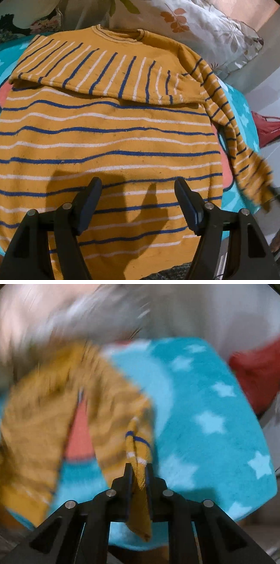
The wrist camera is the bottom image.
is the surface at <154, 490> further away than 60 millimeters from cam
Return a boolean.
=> true
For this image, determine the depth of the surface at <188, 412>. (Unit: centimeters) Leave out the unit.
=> 21.3
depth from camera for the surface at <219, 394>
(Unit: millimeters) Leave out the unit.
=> 228
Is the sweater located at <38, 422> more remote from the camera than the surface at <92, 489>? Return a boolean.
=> true
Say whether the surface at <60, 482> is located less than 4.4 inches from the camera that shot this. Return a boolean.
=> false
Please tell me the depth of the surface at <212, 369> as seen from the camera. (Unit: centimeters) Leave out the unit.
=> 27.0
